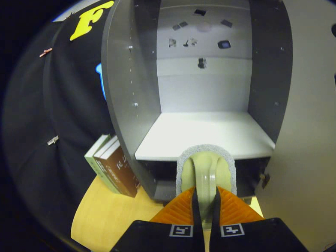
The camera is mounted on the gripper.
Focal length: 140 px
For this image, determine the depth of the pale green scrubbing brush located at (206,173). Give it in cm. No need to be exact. Looks like 13 cm.
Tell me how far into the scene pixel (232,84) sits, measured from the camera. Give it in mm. I'd say 462 mm.
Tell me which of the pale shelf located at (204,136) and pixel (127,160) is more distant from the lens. The pale shelf located at (204,136) sits farther back.
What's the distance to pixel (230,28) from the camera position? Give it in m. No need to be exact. Pixel (230,28) sits about 0.35 m away.
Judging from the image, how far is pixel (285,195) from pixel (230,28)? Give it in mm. Just about 613 mm.
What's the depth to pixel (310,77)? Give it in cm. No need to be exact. I'd estimate 12 cm.
